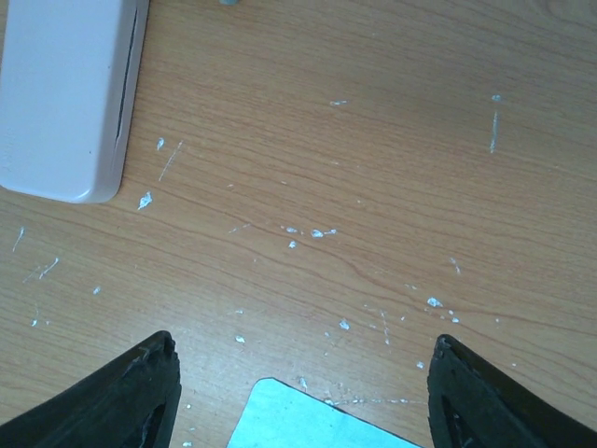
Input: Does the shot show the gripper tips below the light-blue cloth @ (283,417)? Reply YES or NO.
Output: NO
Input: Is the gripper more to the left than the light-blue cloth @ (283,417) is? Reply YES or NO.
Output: NO
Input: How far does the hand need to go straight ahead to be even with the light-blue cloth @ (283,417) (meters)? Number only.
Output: 0.080
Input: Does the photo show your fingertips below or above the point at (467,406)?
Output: above
